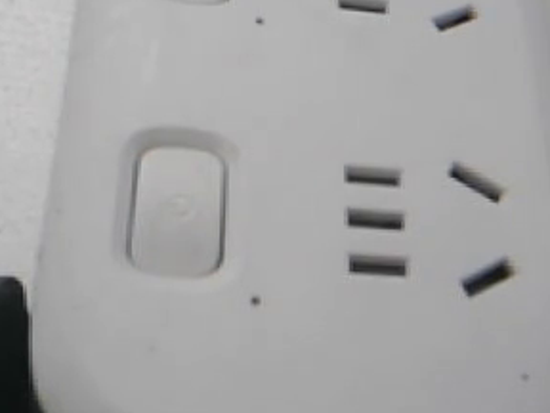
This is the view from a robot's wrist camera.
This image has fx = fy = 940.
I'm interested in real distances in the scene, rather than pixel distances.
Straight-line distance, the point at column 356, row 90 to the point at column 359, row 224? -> approximately 1.7 centimeters
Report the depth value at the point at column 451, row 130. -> approximately 10.9 centimeters
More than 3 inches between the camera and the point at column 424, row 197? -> yes
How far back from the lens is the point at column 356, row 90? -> approximately 10.9 centimeters
